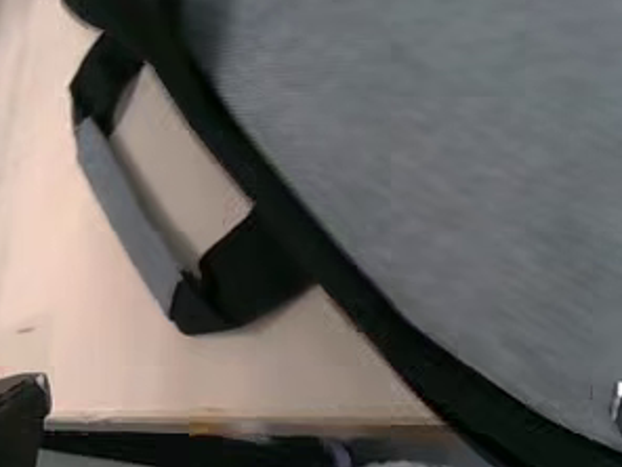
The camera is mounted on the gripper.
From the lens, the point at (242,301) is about 20.9 cm away.
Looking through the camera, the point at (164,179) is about 25.2 cm away.
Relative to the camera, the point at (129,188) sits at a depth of 25.9 cm.
